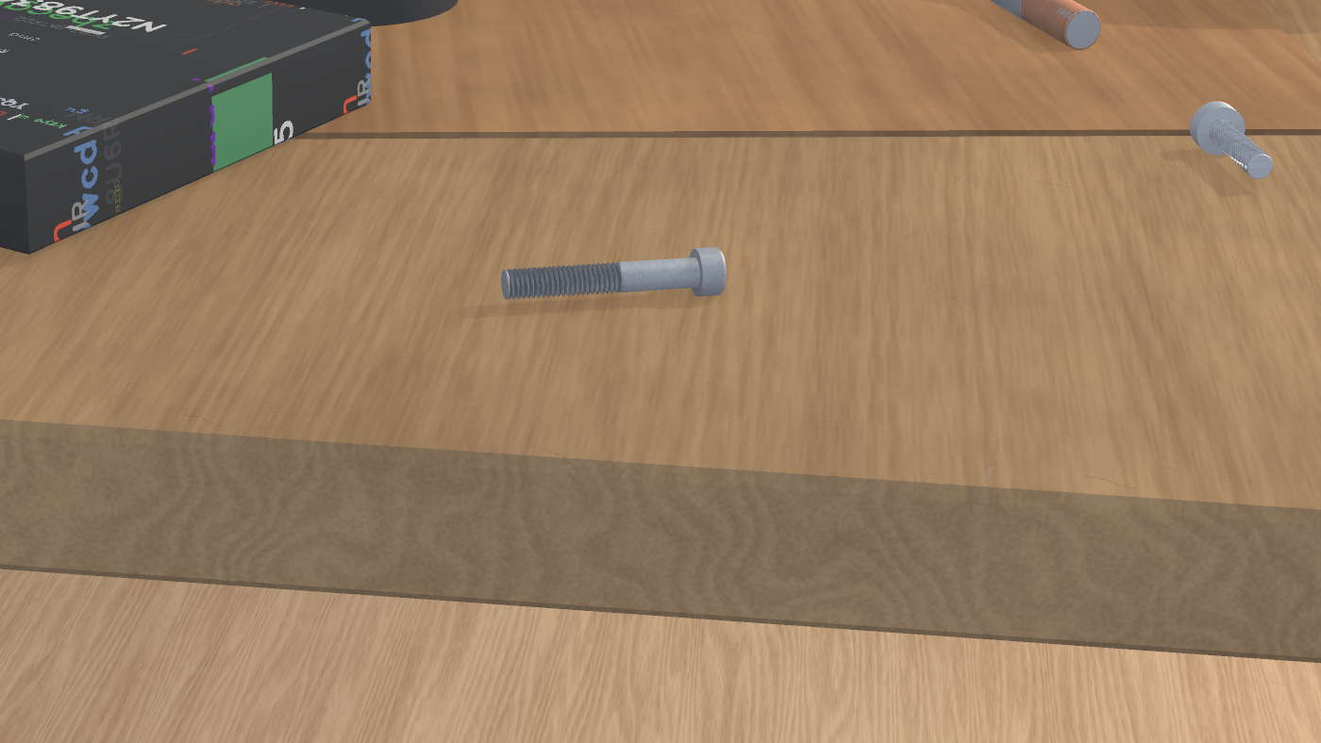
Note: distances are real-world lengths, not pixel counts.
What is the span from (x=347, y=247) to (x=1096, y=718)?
5.299 ft

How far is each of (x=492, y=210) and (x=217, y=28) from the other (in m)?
0.085

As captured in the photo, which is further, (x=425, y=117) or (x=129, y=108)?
(x=425, y=117)

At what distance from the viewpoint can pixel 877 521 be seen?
458 mm

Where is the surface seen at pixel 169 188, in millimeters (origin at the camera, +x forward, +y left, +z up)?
(566, 101, 38)

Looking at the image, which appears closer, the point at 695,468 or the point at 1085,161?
the point at 695,468

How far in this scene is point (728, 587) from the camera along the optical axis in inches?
18.29

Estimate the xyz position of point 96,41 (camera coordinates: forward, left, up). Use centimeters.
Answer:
(59.4, 12.2, 7.1)

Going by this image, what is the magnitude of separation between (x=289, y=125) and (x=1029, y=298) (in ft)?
0.559

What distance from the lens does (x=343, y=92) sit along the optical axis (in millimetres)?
616

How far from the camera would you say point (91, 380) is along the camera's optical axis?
48.1 centimetres

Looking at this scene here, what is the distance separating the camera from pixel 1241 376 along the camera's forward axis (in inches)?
19.86

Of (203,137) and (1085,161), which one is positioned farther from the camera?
(1085,161)

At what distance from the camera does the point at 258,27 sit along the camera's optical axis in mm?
609

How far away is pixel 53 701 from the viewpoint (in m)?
2.046

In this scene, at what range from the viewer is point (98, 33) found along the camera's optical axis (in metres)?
0.600

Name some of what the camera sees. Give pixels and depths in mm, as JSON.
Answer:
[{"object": "bolt", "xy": [621, 276], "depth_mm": 522}]

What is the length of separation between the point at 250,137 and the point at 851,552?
19.2 cm
